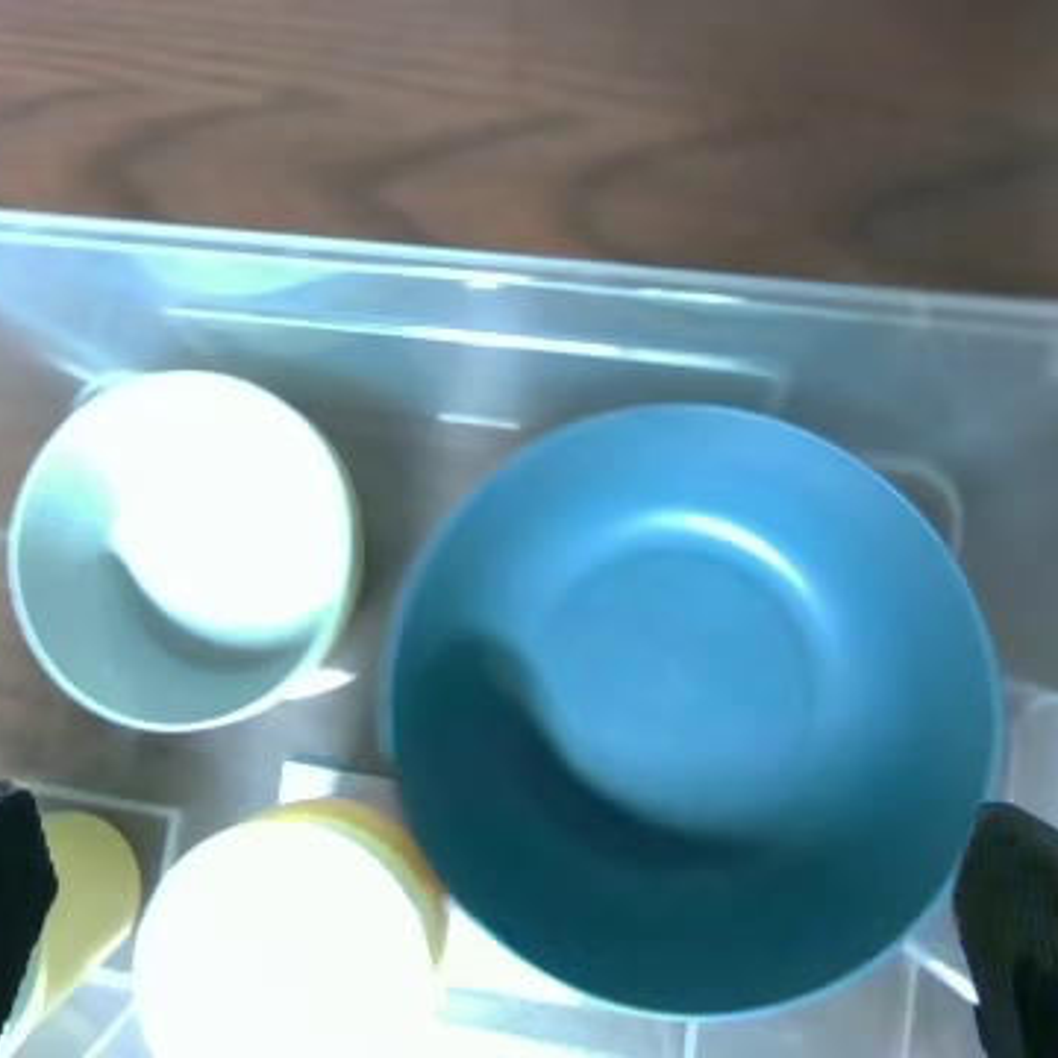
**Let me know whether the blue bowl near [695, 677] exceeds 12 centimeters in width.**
yes

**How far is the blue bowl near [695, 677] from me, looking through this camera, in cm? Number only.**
32.8

